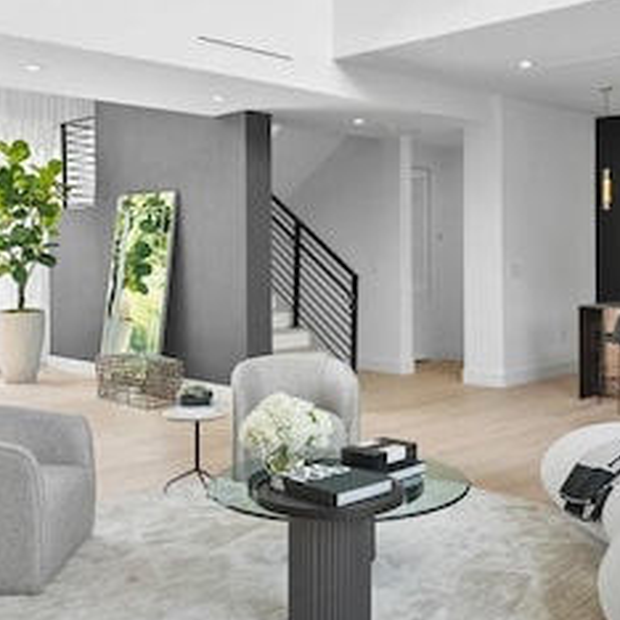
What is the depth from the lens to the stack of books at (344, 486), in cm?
330.1
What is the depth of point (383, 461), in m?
3.84
